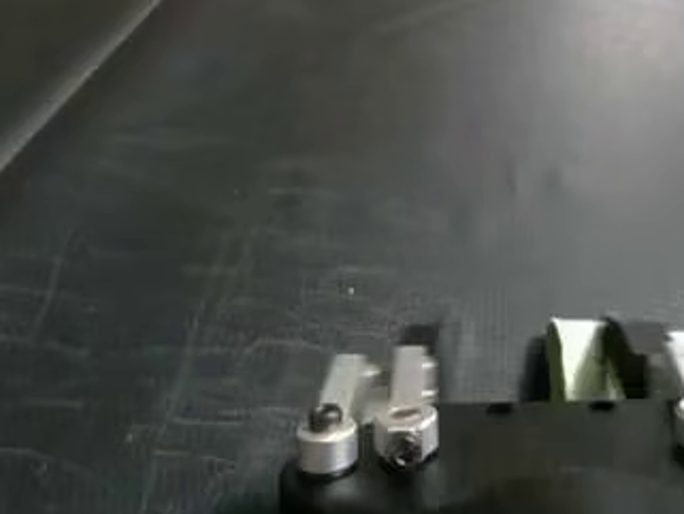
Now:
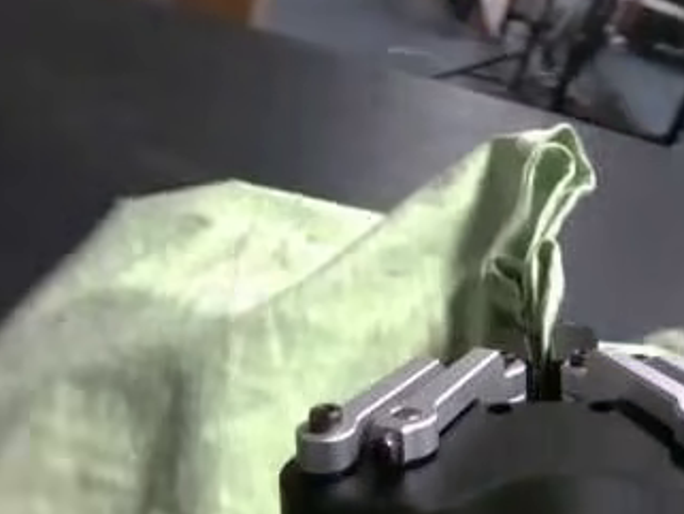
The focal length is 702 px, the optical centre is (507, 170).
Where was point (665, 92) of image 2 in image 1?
out of view
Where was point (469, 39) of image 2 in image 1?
out of view
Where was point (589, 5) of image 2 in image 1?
out of view
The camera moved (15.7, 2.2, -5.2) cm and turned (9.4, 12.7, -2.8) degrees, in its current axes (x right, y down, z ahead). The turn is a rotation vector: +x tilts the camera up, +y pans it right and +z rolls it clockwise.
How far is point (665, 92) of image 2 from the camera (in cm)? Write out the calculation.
Same point in image 1: out of view, so can't triangulate
Estimated depth ≈ 354.0 cm
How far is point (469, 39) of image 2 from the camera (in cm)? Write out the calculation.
Same point in image 1: out of view, so can't triangulate
Estimated depth ≈ 322.2 cm
